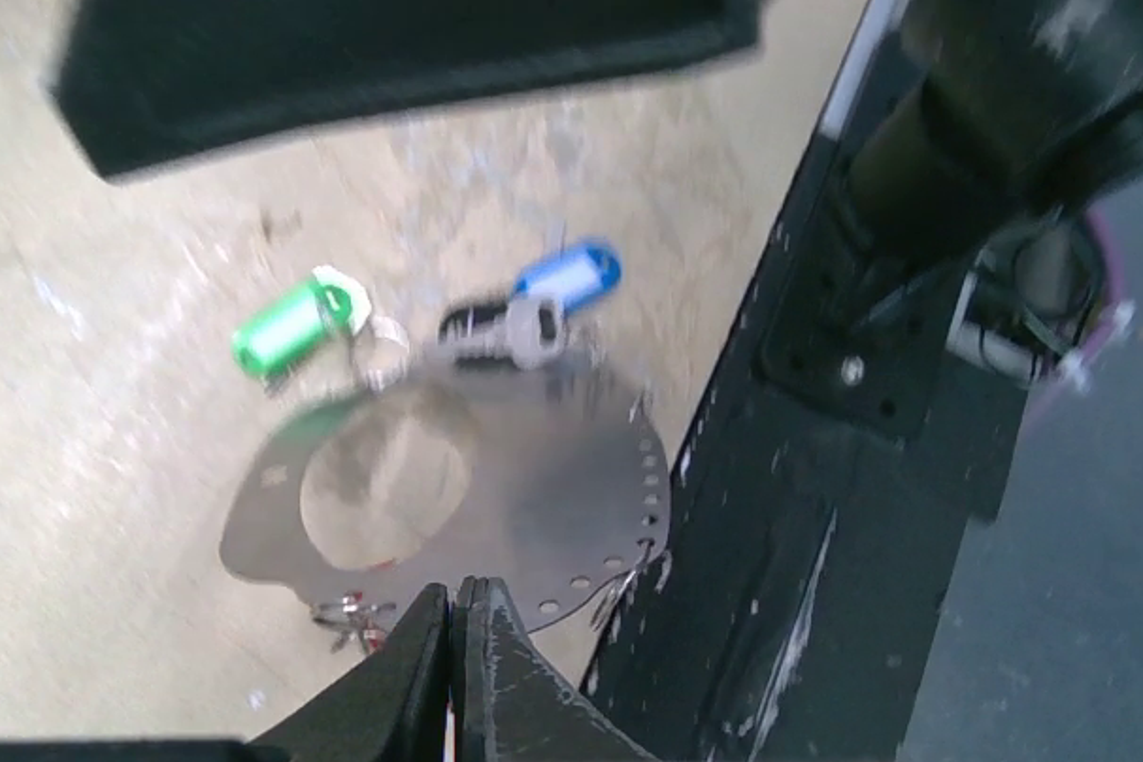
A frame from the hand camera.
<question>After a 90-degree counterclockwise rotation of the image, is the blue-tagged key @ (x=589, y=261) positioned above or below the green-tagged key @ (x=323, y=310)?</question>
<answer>above</answer>
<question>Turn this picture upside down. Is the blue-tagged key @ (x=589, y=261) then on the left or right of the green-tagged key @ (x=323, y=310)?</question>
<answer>left</answer>
